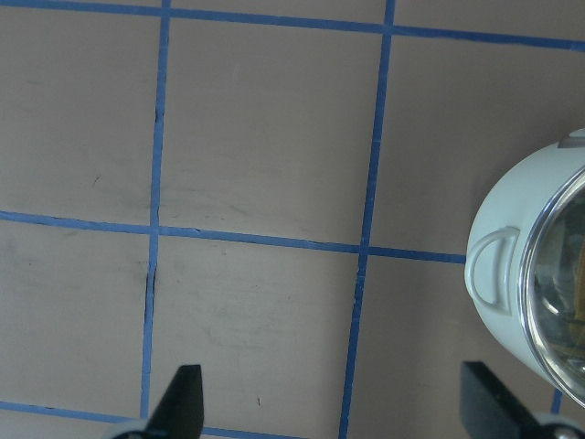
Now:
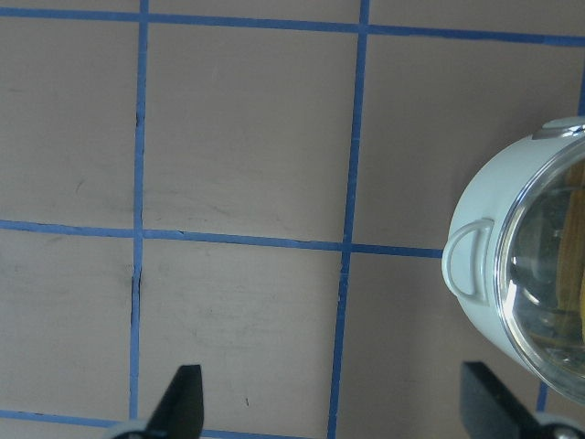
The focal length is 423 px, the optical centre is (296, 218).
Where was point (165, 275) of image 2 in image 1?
[180, 273]
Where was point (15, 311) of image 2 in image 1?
[29, 304]
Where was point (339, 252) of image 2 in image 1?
[356, 255]
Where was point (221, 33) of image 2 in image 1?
[244, 30]
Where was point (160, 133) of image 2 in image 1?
[179, 129]
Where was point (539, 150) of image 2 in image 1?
[567, 159]
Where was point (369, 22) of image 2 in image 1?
[394, 23]
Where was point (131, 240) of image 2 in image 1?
[146, 236]
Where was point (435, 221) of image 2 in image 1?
[454, 226]
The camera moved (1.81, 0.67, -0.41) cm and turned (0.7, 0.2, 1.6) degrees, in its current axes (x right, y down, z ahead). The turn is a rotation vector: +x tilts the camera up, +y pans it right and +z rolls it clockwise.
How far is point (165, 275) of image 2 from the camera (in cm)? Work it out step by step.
In image 1: (180, 273)
Lens distortion: small
Corrected for the turn = (180, 273) rotated by (-0.7, -0.2, -1.6) degrees = (180, 282)
Parallax in x = 180 − 165 = 15 px
Pixels from centre = 180 − 296 = -116 px
Depth = (focal length × move right − pixels from centre × move ahead) ÷ parallax = (423 × 1.81 − (-116) × (-0.41)) ÷ 15 = (765.63 − 47.56) ÷ 15 = 718.07 ÷ 15 = 47.9 cm
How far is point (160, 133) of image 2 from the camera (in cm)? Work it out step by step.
In image 1: (179, 129)
Lens distortion: small
Corrected for the turn = (179, 129) rotated by (-0.7, -0.2, -1.6) degrees = (175, 138)
Parallax in x = 175 − 160 = 15 px
Pixels from centre = 175 − 296 = -121 px
Depth = (focal length × move right − pixels from centre × move ahead) ÷ parallax = (423 × 1.81 − (-121) × (-0.41)) ÷ 15 = (765.63 − 49.61) ÷ 15 = 716.02 ÷ 15 = 47.7 cm
